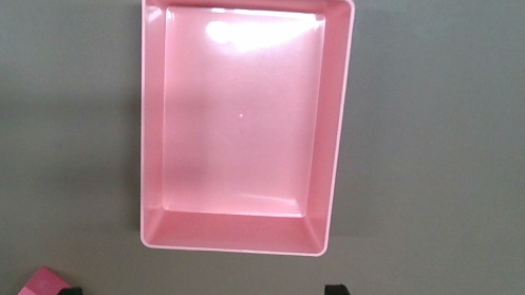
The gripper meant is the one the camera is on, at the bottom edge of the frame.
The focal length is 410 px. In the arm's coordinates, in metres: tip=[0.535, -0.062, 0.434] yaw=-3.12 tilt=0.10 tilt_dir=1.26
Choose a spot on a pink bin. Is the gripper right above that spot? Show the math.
Pink bin: at (245, 121)
Going straight down, the gripper lands at: (231, 119)
Gap right in the image ≈ 0.020 m
Gap up in the image ≈ -0.002 m
Image right, in the arm's axes = (cos(yaw), sin(yaw)) = (cos(-3.12), sin(-3.12)) = (-1.000, -0.022)
Image up, in the arm's axes = (-sin(yaw), cos(yaw)) = (0.022, -1.000)
Move = gap right * image right + gap up * image up = 0.020 * (-1.000, -0.022) + (-0.002) * (0.022, -1.000) = (-0.020, 0.002) m
New position = tip + move = (0.535, -0.062) + (-0.020, 0.002) = (0.515, -0.060) m
Length of the move = sqrt((-0.020)^2 + 0.002^2) = 0.02010 m
Lined up (within 0.02 m)? 0.02010 >= 0.02, so no
